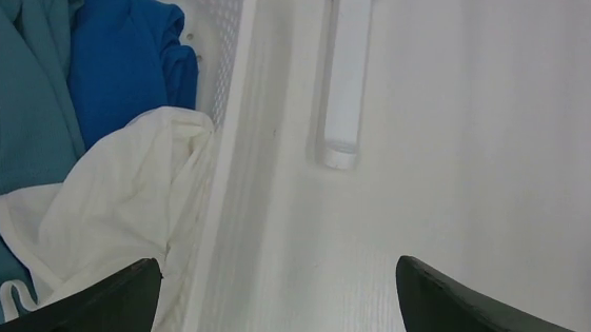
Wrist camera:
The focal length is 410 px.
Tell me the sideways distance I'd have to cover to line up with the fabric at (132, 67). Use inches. left 4.1in
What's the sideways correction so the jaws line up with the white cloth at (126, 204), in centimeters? left 9.9cm
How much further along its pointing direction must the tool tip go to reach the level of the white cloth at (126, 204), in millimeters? 98mm
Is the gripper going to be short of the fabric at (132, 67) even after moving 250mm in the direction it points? no
